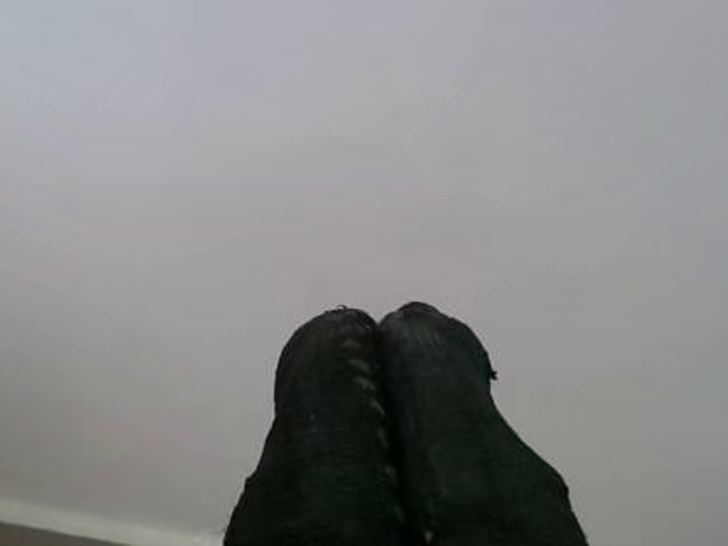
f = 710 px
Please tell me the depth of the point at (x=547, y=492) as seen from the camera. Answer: approx. 65 mm
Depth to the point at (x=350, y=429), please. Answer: approx. 68 mm
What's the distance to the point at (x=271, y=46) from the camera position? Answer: approx. 450 mm
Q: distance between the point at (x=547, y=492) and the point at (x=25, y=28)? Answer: approx. 518 mm
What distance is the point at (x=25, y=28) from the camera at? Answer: approx. 480 mm
